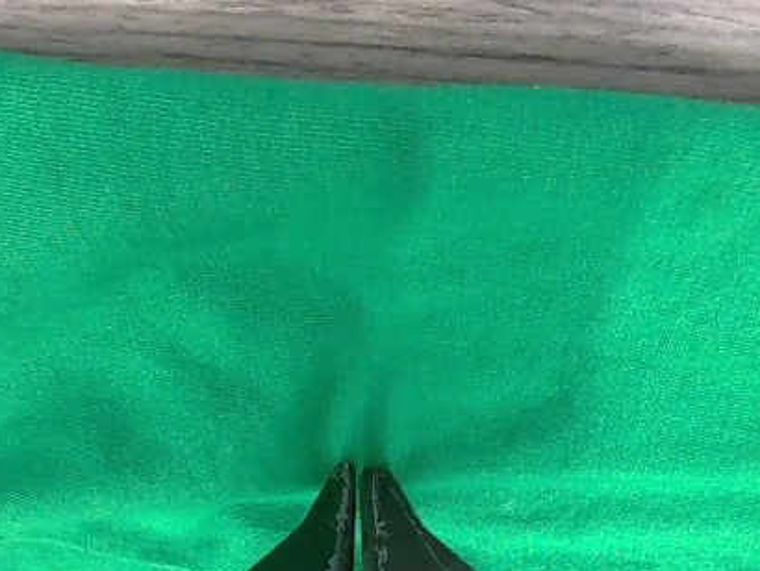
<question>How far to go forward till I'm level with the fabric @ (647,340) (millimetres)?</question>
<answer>5</answer>
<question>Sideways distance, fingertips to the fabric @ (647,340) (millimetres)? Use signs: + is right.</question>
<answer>50</answer>
